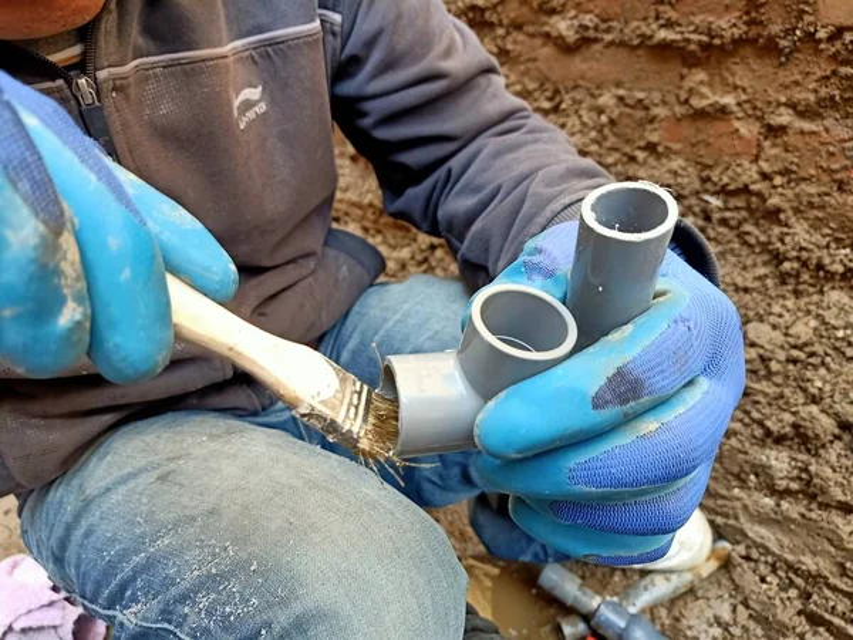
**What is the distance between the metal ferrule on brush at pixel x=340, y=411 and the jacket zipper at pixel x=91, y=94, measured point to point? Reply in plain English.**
Somewhere around 17.0 cm.

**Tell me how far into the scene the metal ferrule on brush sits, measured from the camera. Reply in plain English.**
About 45.5 cm.

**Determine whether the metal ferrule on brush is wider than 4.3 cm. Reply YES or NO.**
NO

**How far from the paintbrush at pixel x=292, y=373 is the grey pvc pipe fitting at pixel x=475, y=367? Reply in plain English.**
About 6.5 cm, straight-line.

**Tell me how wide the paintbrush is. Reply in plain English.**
About 2.0 cm.

